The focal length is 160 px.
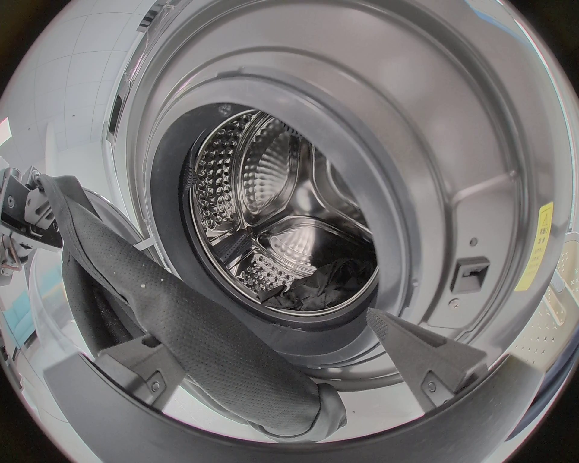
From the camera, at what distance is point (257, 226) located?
495 mm

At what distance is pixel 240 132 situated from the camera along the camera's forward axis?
14.32 inches

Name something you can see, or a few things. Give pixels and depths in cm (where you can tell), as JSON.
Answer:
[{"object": "band", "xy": [199, 338]}, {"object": "steel drum", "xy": [284, 199], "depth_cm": 39.3}]

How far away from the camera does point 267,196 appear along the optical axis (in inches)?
17.25

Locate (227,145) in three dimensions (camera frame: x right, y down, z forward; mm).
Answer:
(-165, -227, 366)

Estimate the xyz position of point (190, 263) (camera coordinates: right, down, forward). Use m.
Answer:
(-0.175, 0.058, 0.244)

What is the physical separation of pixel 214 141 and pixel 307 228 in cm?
32.3

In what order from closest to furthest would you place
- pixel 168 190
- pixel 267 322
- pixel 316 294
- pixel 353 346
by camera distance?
pixel 353 346, pixel 168 190, pixel 267 322, pixel 316 294

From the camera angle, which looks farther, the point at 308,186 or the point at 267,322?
the point at 308,186

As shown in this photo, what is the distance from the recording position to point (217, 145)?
33.8cm

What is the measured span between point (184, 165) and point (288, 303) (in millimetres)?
293

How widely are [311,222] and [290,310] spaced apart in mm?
216

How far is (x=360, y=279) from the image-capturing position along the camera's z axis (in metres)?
0.314

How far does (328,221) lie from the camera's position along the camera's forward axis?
1.234 ft

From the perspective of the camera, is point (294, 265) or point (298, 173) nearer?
point (298, 173)

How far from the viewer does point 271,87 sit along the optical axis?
5.7 centimetres

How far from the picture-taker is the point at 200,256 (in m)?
0.268
